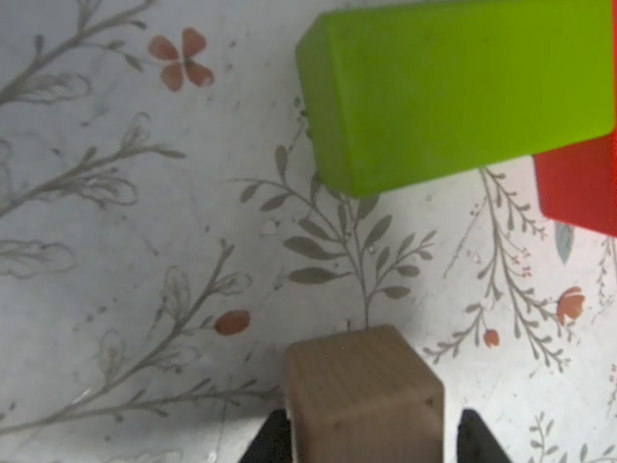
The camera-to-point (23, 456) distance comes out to 4 inches.
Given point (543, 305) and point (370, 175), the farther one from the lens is point (543, 305).
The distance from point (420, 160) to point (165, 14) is 2 inches.
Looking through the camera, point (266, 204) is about 4 inches away.
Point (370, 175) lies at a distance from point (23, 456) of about 4 inches.
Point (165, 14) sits 3 inches from the camera.
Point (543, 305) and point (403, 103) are 3 inches apart.
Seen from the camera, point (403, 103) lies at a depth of 3 inches.
